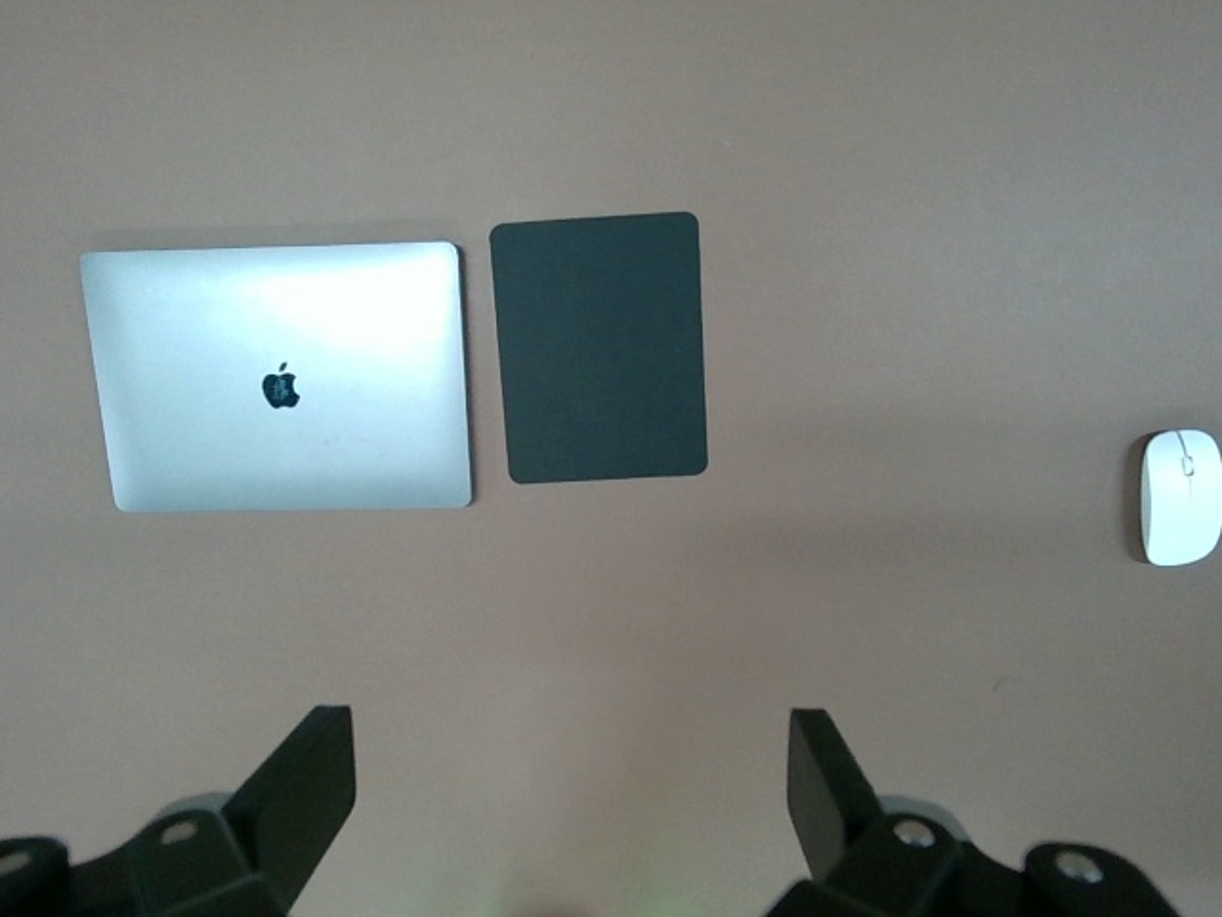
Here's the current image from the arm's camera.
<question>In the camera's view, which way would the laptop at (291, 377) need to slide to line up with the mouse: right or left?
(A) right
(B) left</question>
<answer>(A)</answer>
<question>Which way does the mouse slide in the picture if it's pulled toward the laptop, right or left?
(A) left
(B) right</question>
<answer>(A)</answer>
